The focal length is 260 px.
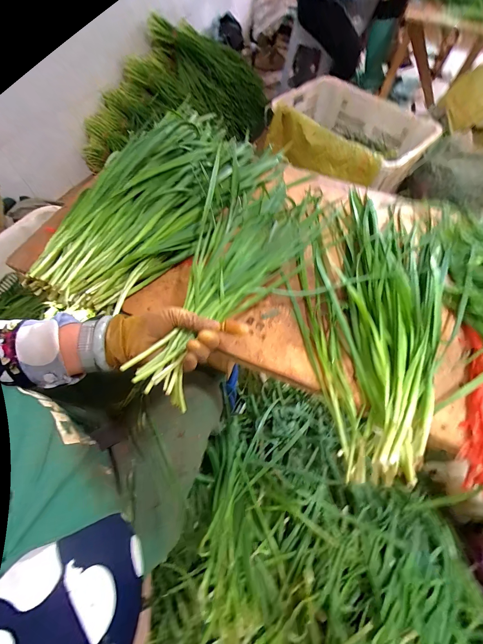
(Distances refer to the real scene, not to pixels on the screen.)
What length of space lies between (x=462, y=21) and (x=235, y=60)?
3.599 ft

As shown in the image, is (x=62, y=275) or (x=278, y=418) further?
(x=278, y=418)

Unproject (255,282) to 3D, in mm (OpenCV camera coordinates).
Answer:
(20, -56, 375)

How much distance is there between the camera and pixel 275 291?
37.7cm

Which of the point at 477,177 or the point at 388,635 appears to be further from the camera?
the point at 477,177

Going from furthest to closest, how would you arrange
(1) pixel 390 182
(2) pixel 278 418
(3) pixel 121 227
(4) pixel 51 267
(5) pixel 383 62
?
(5) pixel 383 62, (1) pixel 390 182, (2) pixel 278 418, (3) pixel 121 227, (4) pixel 51 267

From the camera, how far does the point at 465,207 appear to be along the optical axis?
1.14 meters

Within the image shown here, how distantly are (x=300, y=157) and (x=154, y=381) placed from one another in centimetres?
116.5

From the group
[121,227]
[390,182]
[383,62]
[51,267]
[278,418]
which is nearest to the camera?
[51,267]

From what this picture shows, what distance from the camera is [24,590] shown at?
17.5 centimetres

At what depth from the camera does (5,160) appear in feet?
3.76

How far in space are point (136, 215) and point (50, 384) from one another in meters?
0.27

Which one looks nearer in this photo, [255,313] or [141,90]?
[255,313]

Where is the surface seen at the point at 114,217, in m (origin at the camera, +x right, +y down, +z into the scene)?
(-0.192, -0.157, 0.397)

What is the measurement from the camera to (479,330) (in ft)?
1.26

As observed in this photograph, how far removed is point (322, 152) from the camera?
1.12m

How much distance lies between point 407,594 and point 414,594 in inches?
1.10

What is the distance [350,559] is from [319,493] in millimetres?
100

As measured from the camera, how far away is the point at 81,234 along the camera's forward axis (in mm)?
387

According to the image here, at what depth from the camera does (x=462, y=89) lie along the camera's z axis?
123.9 centimetres

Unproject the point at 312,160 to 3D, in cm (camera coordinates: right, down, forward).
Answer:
(30.5, -69.4, 113.4)

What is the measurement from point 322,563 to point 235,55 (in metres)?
1.59

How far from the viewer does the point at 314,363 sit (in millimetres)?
366
